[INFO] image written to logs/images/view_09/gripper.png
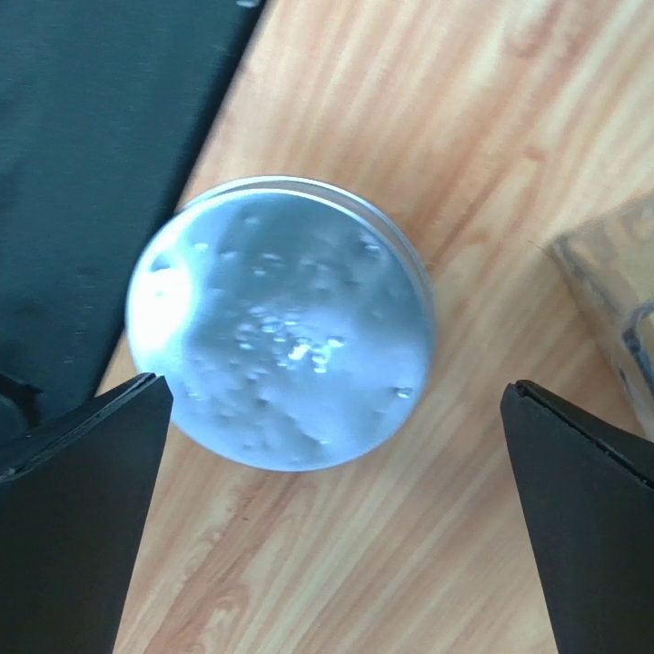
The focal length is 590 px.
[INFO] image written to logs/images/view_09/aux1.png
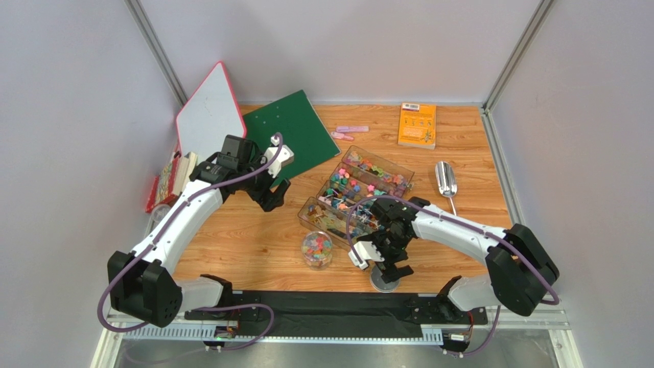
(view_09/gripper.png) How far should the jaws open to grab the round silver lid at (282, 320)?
3.3 inches

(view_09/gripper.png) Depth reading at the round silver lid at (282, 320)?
6.2 inches

